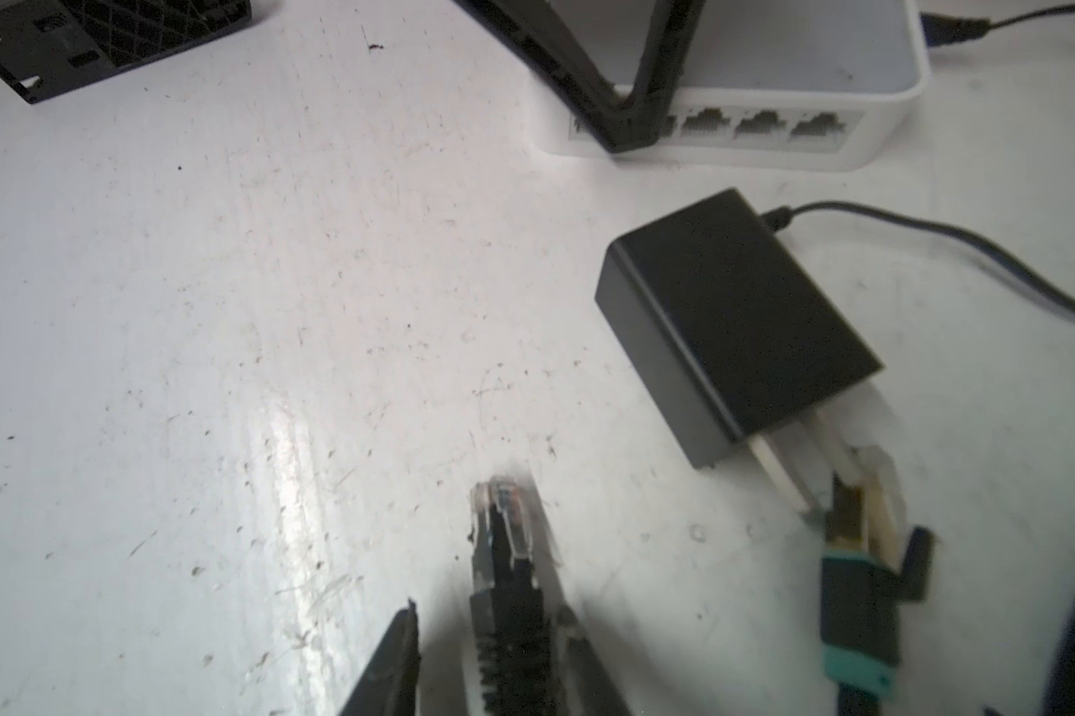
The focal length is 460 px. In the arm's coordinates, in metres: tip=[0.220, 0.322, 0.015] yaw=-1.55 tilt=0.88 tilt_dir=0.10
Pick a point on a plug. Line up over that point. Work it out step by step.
Plug: at (505, 533)
Going straight down, the gripper lands at: (479, 630)
Offset right in the picture ≈ 0.005 m
Offset up in the picture ≈ 0.018 m
Picture right, in the arm's axes = (cos(yaw), sin(yaw)) = (cos(-1.55), sin(-1.55)) = (0.021, -1.000)
Picture up, in the arm's axes = (-sin(yaw), cos(yaw)) = (1.000, 0.021)
Move = offset right · picture right + offset up · picture up = 0.005 · (0.021, -1.000) + 0.018 · (1.000, 0.021) = (0.018, -0.005) m
Goal = tip + move = (0.220, 0.322) + (0.018, -0.005) = (0.238, 0.317) m
Length of the move = √(0.018² + (-0.005)²) = 0.019 m
Already lined up (within 0.02 m)? 0.019 < 0.02, so yes
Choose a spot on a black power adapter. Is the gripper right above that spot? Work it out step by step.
Black power adapter: at (736, 324)
Going straight down, the gripper lands at: (479, 630)
Offset right in the picture ≈ 0.055 m
Offset up in the picture ≈ 0.054 m
Picture right, in the arm's axes = (cos(yaw), sin(yaw)) = (cos(-1.55), sin(-1.55)) = (0.021, -1.000)
Picture up, in the arm's axes = (-sin(yaw), cos(yaw)) = (1.000, 0.021)
Move = offset right · picture right + offset up · picture up = 0.055 · (0.021, -1.000) + 0.054 · (1.000, 0.021) = (0.055, -0.054) m
Goal = tip + move = (0.220, 0.322) + (0.055, -0.054) = (0.275, 0.268) m
Length of the move = √(0.055² + (-0.054)²) = 0.077 m
Lined up (within 0.02 m)? 0.077 ≥ 0.02, so no
